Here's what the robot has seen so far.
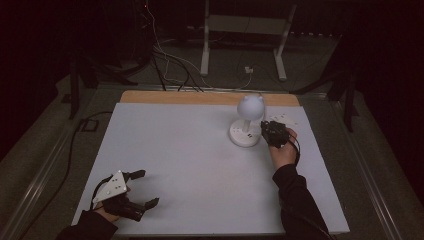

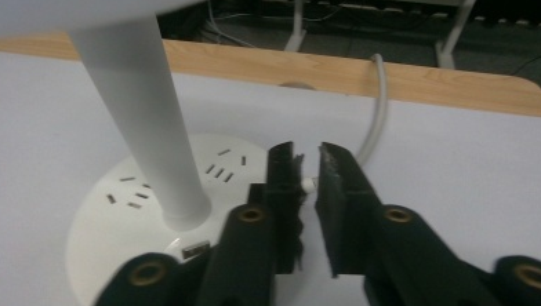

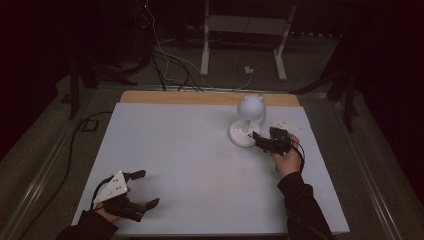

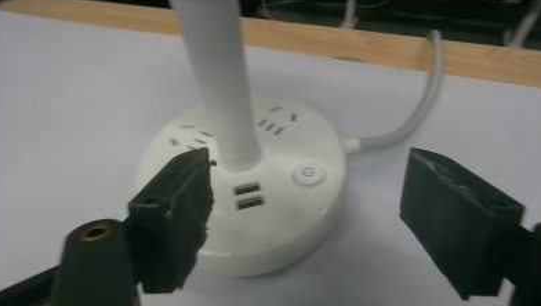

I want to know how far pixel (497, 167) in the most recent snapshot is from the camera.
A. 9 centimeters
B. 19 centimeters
B. 19 centimeters
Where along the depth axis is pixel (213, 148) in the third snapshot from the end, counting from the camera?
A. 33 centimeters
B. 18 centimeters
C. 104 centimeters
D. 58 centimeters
B. 18 centimeters
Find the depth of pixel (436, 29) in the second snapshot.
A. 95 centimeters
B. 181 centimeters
B. 181 centimeters
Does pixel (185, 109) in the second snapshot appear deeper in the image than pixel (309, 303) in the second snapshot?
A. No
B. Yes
B. Yes
